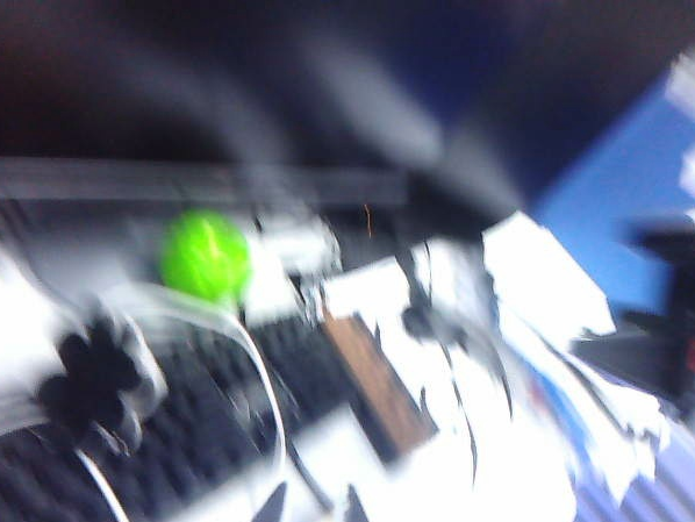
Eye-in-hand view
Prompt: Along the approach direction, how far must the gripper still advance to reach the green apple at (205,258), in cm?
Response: 35.9 cm

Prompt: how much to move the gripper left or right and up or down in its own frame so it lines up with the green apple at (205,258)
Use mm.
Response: Left: 141 mm / down: 134 mm

